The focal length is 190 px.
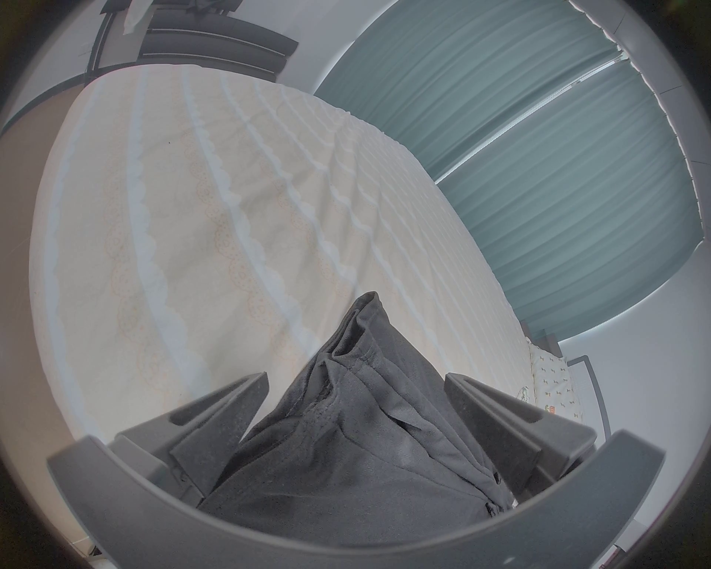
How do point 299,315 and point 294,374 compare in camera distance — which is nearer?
point 294,374

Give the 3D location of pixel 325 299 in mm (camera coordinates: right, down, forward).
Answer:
(-26, 13, 167)

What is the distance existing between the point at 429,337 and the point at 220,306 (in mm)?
241

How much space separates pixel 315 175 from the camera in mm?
237

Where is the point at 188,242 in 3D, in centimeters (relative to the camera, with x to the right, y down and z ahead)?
(-11.6, -3.0, 10.6)

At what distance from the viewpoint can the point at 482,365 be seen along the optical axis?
343 millimetres

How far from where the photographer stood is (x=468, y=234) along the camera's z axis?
1.01 m

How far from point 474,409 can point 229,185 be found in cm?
23.5

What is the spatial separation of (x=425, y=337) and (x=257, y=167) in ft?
0.96

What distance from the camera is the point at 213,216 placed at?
126 millimetres

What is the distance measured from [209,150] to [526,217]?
1.73 meters

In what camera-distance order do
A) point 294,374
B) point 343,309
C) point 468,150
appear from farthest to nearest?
point 468,150
point 343,309
point 294,374

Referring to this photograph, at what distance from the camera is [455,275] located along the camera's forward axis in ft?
1.47

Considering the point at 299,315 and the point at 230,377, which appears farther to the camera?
the point at 299,315

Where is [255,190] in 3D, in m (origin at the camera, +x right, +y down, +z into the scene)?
(-0.098, -0.093, 0.165)

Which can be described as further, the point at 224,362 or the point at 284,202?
the point at 284,202

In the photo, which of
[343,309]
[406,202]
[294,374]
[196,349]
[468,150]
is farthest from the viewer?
[468,150]

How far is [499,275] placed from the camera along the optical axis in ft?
4.45

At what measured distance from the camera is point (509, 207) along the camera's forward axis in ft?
3.68

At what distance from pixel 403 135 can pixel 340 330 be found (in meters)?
1.74

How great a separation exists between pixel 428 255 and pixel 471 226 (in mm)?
1288

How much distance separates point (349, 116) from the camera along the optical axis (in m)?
0.54

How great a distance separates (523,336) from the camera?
106.7 cm
